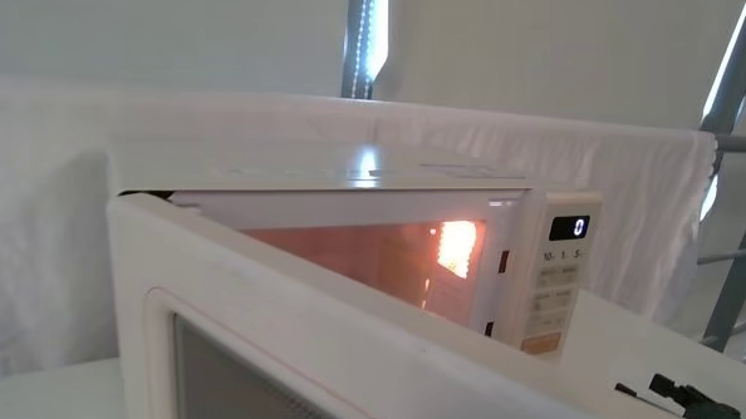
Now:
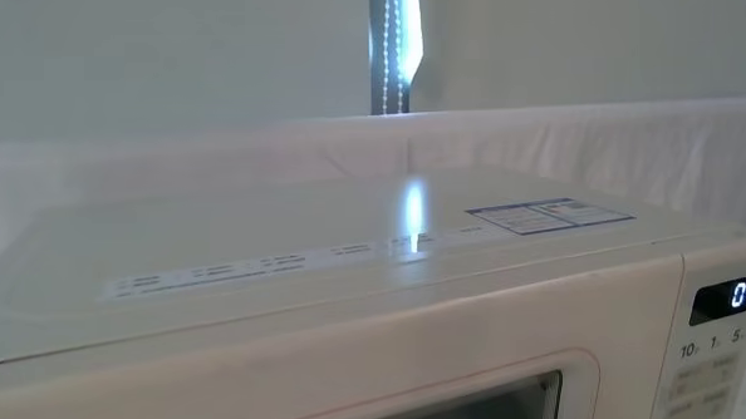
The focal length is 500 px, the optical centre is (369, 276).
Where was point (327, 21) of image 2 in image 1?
[312, 19]
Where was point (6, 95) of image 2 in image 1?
[41, 42]
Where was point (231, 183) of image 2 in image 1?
[241, 135]
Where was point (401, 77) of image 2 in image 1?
[368, 73]
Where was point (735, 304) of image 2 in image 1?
[576, 232]
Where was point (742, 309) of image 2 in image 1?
[581, 236]
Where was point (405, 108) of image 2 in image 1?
[369, 97]
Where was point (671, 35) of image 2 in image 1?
[579, 69]
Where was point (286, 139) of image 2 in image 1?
[285, 107]
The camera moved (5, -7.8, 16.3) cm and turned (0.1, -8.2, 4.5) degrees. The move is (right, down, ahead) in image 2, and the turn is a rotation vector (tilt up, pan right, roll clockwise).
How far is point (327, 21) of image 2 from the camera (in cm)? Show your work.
In image 1: (312, 19)
Lens distortion: small
Without the rotation = (312, 19) rotated by (-0.1, 8.2, -4.5) degrees = (364, 25)
Shift in x = 364 - 327 = 37 px
Pixels from centre = 364 - 369 = -5 px
Depth = (focal length * move right - pixels from centre * move ahead) / shift = (500 * 5 - (-5) * 16.3) / 37 = (2500 - (-81.5)) / 37 = 2581.5 / 37 = 69.8 cm
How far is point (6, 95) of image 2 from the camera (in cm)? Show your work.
In image 1: (41, 42)
Lens distortion: small
Without the rotation = (41, 42) rotated by (-0.1, 8.2, -4.5) degrees = (120, 83)
Shift in x = 120 - 6 = 114 px
Pixels from centre = 120 - 369 = -249 px
Depth = (focal length * move right - pixels from centre * move ahead) / shift = (500 * 5 - (-249) * 16.3) / 114 = (2500 - (-4058.7)) / 114 = 6558.7 / 114 = 57.5 cm
